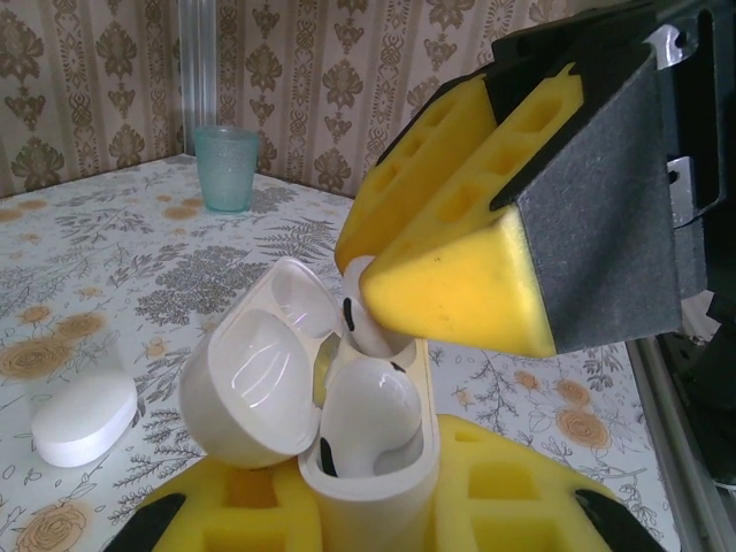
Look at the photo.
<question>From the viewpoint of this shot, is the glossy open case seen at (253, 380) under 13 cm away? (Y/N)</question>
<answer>Y</answer>
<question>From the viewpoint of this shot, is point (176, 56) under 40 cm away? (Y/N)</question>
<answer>N</answer>
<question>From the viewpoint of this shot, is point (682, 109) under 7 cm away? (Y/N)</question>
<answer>N</answer>
